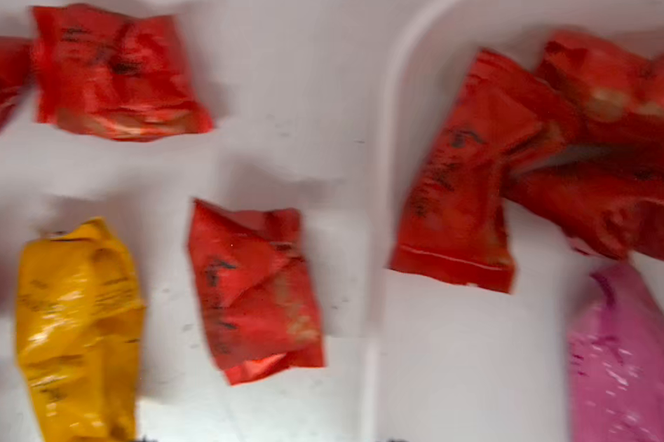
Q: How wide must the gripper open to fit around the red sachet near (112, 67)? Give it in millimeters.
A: 73
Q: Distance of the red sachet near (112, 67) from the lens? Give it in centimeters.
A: 22.7
